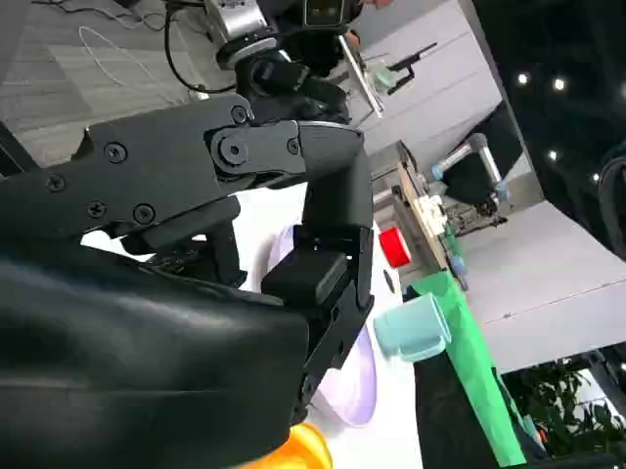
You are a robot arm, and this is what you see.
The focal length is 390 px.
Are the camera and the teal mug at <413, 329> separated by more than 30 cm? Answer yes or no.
Yes.
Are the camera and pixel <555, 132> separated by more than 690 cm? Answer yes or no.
No.
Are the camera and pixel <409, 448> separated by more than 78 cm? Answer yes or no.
No.
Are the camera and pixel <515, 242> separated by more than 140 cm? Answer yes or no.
Yes.
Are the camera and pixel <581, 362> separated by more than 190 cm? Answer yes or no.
Yes.
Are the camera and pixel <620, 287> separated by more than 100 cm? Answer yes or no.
Yes.
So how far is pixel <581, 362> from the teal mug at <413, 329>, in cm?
447 cm.
